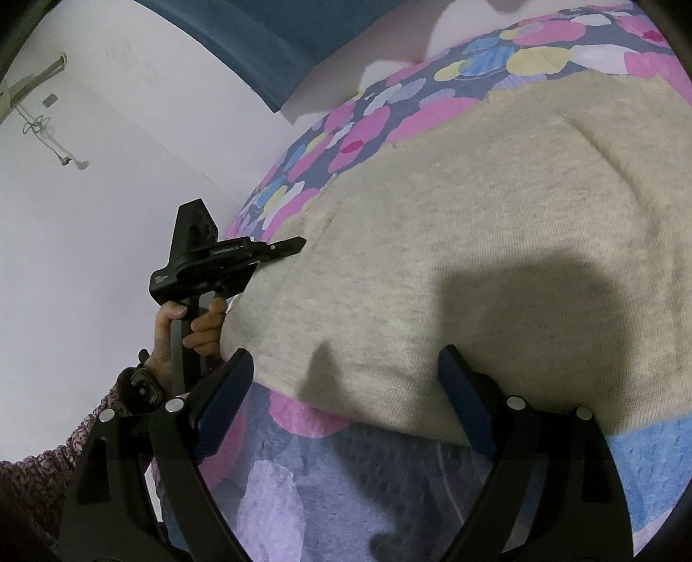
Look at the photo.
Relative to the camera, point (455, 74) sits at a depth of 29.9 cm.
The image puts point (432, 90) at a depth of 31.9 cm.
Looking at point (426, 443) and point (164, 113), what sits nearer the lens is point (426, 443).
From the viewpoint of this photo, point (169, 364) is 23.8 cm away.
